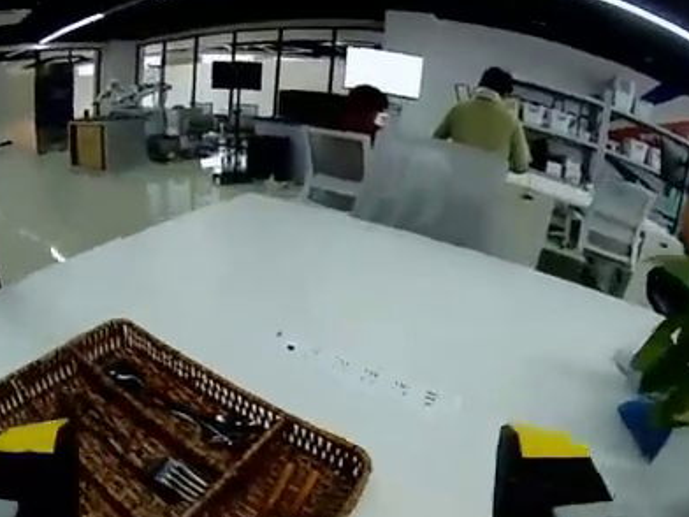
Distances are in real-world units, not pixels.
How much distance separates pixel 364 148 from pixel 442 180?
95.3 cm

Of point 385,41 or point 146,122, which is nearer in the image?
point 146,122

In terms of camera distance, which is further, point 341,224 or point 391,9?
point 391,9

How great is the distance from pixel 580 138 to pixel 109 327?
5.253m

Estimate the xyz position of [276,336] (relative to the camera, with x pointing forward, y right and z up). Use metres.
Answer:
(0.515, -0.095, -0.112)

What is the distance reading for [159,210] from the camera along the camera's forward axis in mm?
3299

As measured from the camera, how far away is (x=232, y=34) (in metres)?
5.160

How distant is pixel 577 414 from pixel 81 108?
7.151 meters

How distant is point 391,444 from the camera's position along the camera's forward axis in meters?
0.368

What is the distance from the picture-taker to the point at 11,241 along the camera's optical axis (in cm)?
225.1

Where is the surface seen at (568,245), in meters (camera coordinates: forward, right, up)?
(2.426, 1.700, 0.102)

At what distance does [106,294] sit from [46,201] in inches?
157.29

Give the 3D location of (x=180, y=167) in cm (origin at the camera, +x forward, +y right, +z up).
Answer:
(489.7, -234.8, 134.0)

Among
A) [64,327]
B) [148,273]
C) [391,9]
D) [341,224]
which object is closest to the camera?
[64,327]

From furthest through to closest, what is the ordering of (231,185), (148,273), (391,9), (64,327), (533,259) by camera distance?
(391,9), (231,185), (533,259), (148,273), (64,327)

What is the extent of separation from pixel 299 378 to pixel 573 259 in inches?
115.56

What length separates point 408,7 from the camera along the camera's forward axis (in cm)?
459.8

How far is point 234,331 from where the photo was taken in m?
0.509

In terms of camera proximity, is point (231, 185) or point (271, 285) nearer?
point (271, 285)

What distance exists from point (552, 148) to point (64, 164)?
287.64 inches

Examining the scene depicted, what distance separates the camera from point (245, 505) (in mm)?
266

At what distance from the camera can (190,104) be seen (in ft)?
17.814

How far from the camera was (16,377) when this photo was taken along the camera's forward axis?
26.7 cm
